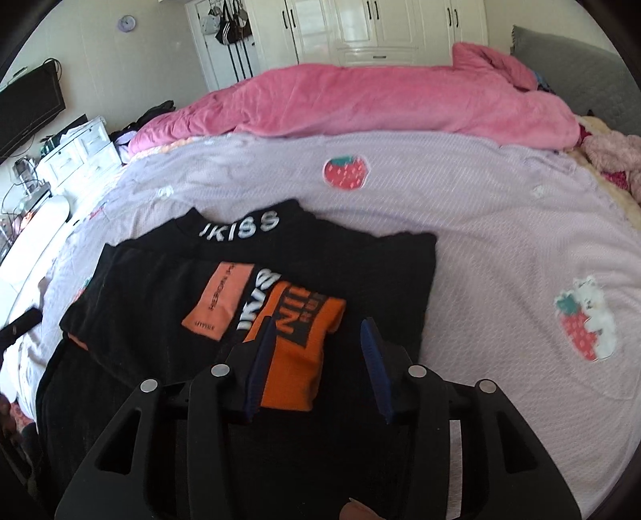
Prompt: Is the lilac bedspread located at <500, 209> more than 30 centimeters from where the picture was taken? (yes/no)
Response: No.

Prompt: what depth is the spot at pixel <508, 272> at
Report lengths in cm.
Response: About 16.6 centimeters from the camera.

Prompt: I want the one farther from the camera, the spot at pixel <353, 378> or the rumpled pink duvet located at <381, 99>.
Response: The rumpled pink duvet located at <381, 99> is the farther one.

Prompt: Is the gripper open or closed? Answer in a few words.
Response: It is open.

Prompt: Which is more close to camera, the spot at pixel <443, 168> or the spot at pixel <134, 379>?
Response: The closer one is the spot at pixel <134, 379>.

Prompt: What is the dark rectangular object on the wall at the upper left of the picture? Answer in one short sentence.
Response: It is a wall-mounted television.

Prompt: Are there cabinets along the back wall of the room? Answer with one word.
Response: Yes

